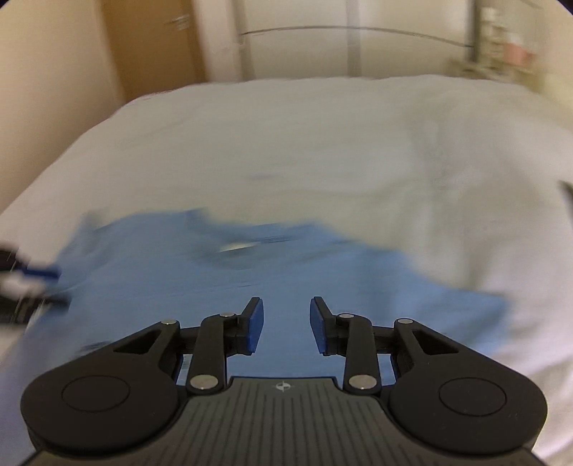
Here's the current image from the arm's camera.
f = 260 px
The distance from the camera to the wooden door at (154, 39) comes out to 159.3 centimetres.
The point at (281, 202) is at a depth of 41.7 centimetres.
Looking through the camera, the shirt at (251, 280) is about 32.4 centimetres away.
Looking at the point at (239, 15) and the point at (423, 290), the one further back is the point at (239, 15).
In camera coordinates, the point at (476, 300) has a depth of 25.5 centimetres.
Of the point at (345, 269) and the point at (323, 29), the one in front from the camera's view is the point at (345, 269).
